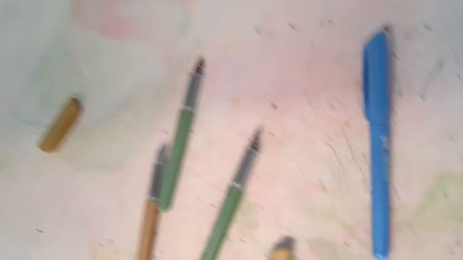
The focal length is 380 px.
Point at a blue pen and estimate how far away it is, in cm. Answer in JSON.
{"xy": [375, 56], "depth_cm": 26.1}
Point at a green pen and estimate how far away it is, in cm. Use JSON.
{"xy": [234, 193], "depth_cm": 29.2}
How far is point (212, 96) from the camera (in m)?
0.327
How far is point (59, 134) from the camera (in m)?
0.384
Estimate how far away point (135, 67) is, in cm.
37.1
